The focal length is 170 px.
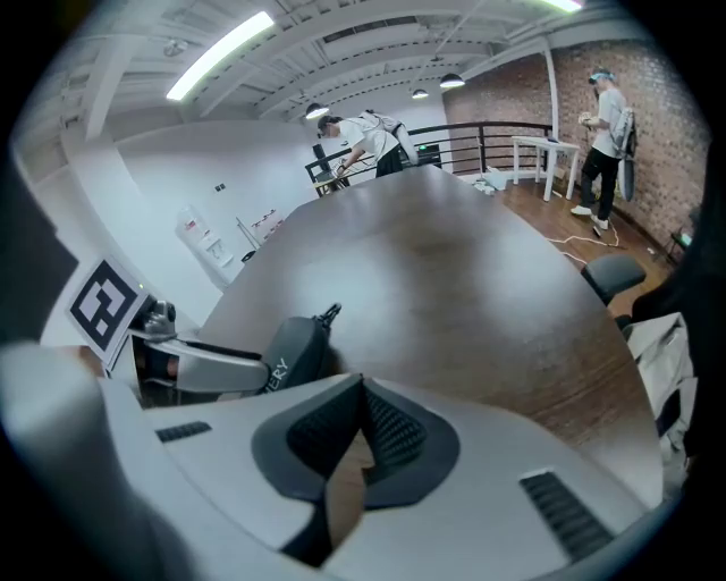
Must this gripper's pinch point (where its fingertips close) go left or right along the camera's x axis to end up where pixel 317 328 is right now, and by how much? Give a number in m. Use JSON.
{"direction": "left", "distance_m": 0.044}

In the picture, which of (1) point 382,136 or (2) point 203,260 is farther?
(2) point 203,260

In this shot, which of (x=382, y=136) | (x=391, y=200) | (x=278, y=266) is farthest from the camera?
(x=382, y=136)

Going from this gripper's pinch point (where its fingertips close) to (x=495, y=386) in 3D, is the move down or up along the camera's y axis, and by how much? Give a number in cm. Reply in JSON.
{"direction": "down", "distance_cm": 3.4}

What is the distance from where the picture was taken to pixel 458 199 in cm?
37.4

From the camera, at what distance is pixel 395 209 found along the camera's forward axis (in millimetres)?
435

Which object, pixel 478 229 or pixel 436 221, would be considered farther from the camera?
pixel 436 221

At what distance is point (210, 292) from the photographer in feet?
5.54

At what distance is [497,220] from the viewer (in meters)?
0.27

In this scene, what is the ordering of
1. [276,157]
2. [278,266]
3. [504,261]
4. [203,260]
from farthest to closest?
[276,157] > [203,260] > [278,266] > [504,261]

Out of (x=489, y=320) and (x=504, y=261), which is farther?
(x=504, y=261)

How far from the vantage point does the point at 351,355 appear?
18.8 cm

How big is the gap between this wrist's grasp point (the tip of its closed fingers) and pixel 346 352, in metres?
0.09

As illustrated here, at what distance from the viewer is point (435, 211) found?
1.182 feet

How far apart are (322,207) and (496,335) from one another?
75.7 cm

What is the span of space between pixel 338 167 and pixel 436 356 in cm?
193.2

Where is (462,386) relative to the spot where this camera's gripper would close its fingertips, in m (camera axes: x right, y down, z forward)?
(0.097, 0.036, 0.022)

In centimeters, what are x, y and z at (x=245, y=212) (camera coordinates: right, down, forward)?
(-200.2, -129.8, 250.5)

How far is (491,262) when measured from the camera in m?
0.21

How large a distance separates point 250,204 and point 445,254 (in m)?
3.48

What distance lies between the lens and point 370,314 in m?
0.22

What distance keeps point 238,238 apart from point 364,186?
257.2cm

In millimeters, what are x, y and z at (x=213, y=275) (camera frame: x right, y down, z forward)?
(-1983, -168, 1889)

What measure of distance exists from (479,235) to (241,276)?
62.2 centimetres

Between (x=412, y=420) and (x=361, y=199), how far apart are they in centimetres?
66.3

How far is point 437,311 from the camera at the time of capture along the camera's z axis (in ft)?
0.63

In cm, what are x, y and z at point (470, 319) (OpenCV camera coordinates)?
(12.0, 3.5, 16.9)
